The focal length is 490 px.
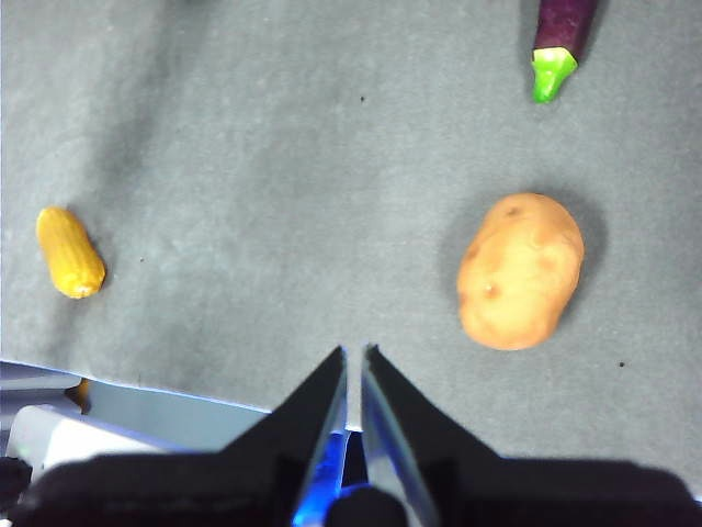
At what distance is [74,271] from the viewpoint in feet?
1.639

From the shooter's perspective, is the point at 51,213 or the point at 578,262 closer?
the point at 578,262

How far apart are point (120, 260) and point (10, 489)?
10.08 inches

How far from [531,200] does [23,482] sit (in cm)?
57.0

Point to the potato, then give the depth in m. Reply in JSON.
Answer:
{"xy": [521, 271], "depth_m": 0.265}

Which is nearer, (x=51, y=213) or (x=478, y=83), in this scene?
(x=478, y=83)

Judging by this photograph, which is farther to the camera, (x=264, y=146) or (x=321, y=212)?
(x=264, y=146)

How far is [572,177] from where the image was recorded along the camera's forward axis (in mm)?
317

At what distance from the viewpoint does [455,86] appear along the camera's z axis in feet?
1.203

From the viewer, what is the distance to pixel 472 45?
0.365m

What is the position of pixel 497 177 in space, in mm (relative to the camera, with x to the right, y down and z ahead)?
(95, -58, 340)

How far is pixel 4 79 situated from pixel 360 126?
24.97 inches

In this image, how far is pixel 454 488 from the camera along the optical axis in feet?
0.183

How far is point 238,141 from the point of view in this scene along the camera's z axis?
467mm

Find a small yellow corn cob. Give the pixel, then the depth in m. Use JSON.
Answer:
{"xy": [71, 253], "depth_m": 0.511}

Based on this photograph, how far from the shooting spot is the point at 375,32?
16.12 inches

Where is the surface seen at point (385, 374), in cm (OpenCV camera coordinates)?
(0.6, 2.5, 11.0)

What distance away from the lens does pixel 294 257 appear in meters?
0.414

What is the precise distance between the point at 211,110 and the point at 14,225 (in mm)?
348
